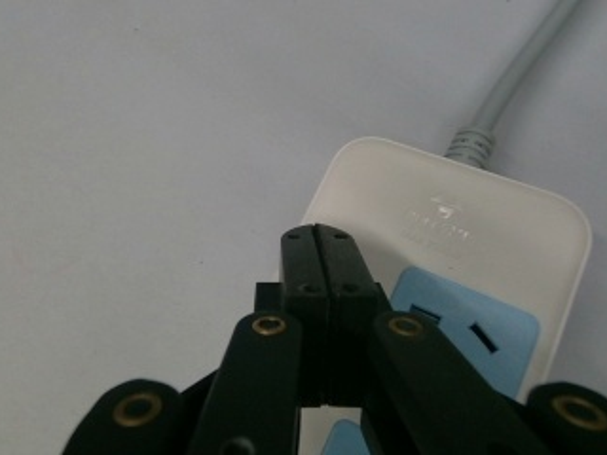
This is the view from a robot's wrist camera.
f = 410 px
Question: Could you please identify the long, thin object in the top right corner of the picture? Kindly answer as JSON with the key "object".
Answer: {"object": "grey cable"}

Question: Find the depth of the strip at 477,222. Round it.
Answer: 11 cm

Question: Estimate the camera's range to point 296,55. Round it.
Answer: 17 cm

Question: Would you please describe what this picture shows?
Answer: A black robotic gripper with closed fingers is over a white power strip with blue sockets and a grey cable, which lies on a plain pale surface.

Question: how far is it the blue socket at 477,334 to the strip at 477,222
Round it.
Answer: 3 cm

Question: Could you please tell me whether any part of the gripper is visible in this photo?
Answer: Yes, the black gripper is visible at the bottom of the photo.

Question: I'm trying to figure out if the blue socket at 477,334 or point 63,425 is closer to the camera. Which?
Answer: the blue socket at 477,334

